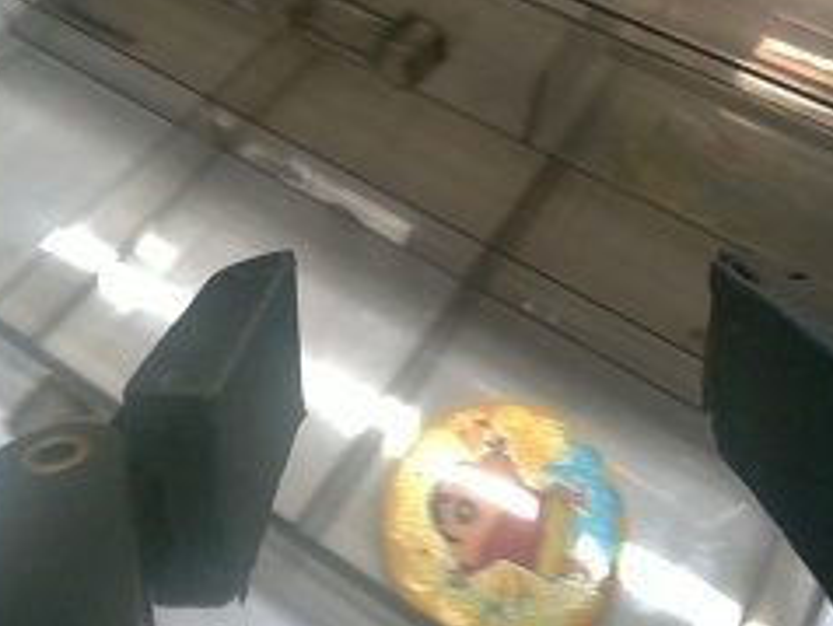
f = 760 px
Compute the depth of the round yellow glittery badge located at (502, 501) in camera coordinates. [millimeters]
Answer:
Roughly 140 millimeters from the viewpoint.
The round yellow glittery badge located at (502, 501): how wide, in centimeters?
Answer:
Maybe 4.4 centimeters.
